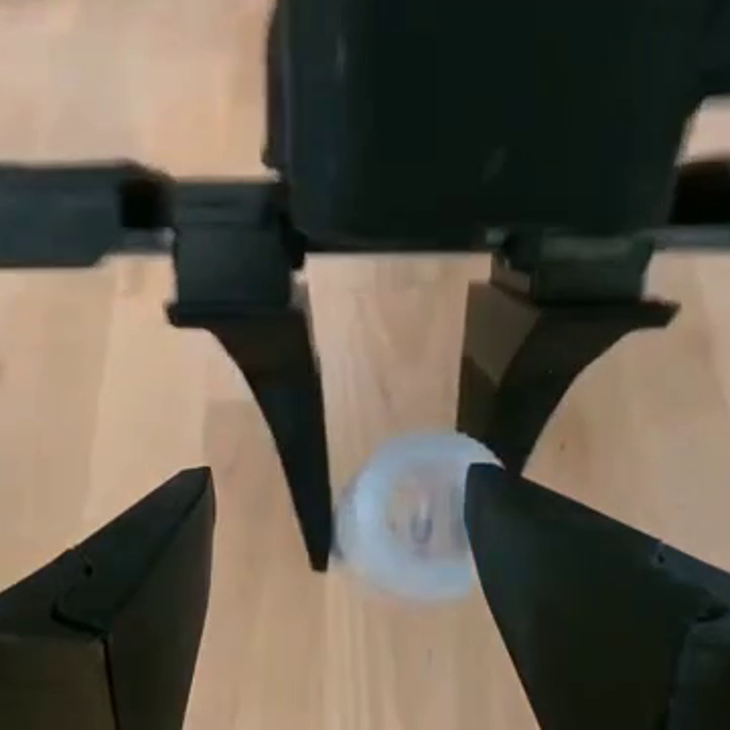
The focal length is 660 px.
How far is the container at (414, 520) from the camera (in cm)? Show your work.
Physical size ≈ 3.5 cm
Opposite edges: (394, 594), (432, 430)
Apparent size = √((432 - 394)² + (594 - 430)²) = 168 px
Distance from the camera = focal length · physical size / apparent size = 660 · 3.5 / 168 = 13.8 cm
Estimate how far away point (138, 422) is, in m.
0.269
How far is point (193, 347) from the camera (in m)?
0.278
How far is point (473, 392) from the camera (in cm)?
17.4
